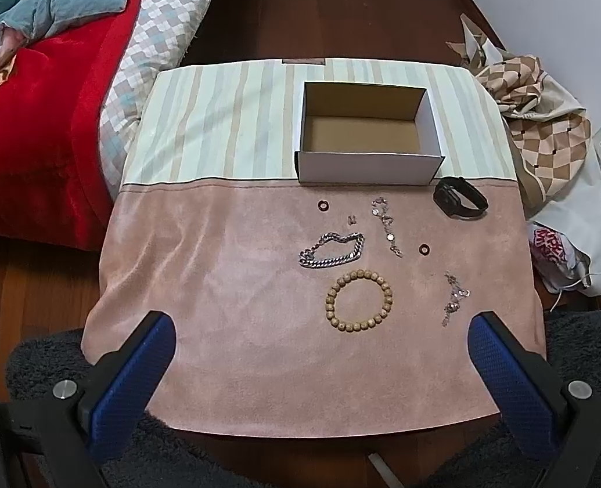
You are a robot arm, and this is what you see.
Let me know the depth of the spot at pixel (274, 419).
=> I'd say 35.3 centimetres.
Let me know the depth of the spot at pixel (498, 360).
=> I'd say 8.7 centimetres.
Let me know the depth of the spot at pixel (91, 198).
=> I'd say 52.7 centimetres.
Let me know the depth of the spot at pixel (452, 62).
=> I'd say 113.8 centimetres.
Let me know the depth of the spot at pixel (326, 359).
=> I'd say 37.6 centimetres.
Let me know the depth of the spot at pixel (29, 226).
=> I'd say 60.3 centimetres.
